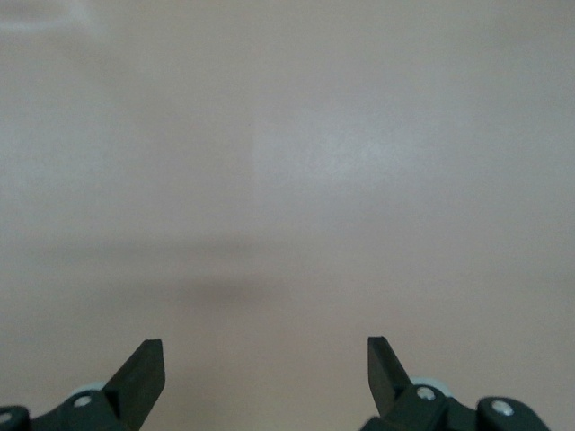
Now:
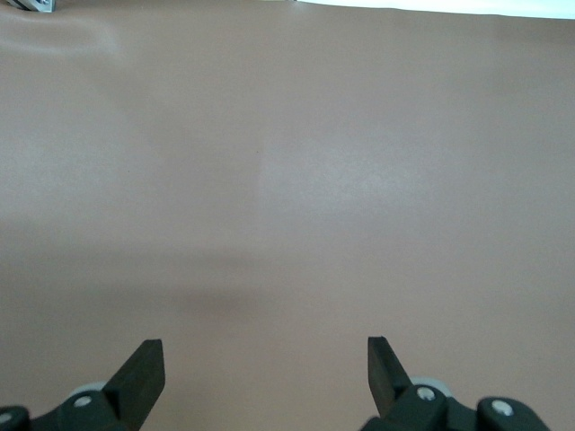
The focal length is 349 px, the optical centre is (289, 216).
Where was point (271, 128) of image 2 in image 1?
[262, 99]
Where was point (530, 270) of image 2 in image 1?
[538, 232]
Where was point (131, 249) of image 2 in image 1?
[125, 234]
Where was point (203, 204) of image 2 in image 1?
[196, 183]
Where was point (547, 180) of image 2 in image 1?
[554, 136]
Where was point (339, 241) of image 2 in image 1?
[339, 213]
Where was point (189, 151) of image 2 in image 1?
[177, 128]
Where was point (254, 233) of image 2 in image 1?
[251, 210]
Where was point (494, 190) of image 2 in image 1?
[499, 151]
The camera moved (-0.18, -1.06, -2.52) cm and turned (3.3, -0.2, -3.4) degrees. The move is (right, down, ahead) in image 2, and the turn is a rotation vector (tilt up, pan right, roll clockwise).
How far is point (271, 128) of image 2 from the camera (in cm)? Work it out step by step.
In image 1: (262, 99)
Lens distortion: small
Corrected for the turn = (262, 99) rotated by (-3.3, 0.2, 3.4) degrees = (270, 120)
Parallax in y = 120 - 128 = -8 px, too small to triangulate
Depth ≈ 65.7 cm
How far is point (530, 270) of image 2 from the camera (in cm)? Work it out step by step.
In image 1: (538, 232)
Lens distortion: small
Corrected for the turn = (538, 232) rotated by (-3.3, 0.2, 3.4) degrees = (539, 267)
Parallax in x = 539 - 530 = 9 px, too small to triangulate
Depth ≈ 66.4 cm
